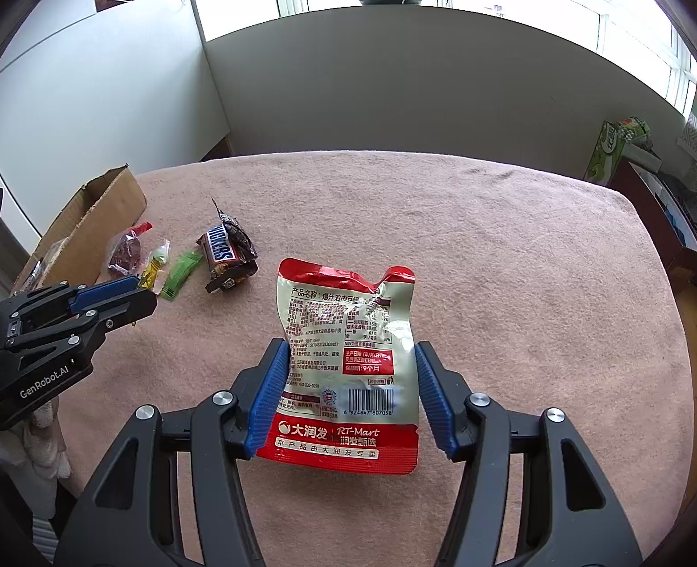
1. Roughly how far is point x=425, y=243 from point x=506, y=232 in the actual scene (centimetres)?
Around 7.0 cm, point to point.
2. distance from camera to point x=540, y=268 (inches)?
The camera is 6.6 in from point x=540, y=268.
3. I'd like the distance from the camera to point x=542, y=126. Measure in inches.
Looks like 19.7 in.
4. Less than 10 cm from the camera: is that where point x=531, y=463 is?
yes
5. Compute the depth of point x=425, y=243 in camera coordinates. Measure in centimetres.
I'd say 19.1 cm.
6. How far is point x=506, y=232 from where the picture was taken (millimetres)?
189 mm.
